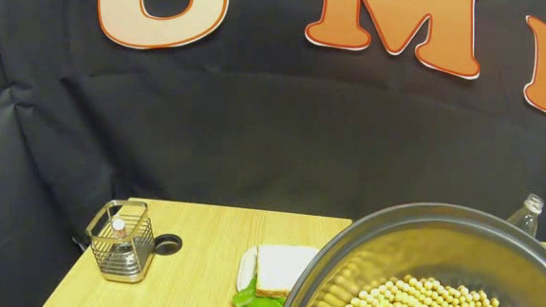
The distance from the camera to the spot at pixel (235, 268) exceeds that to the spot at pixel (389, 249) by 0.263 meters.
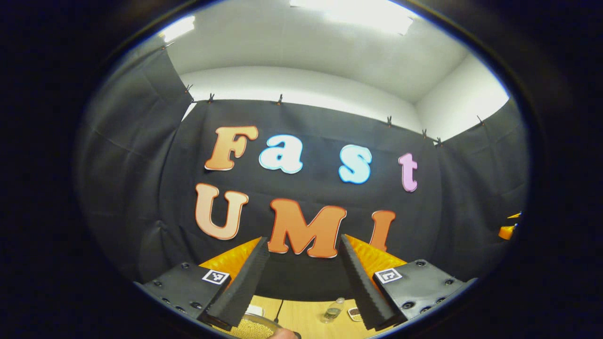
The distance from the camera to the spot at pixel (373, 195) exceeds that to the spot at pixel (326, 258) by 0.071 meters.
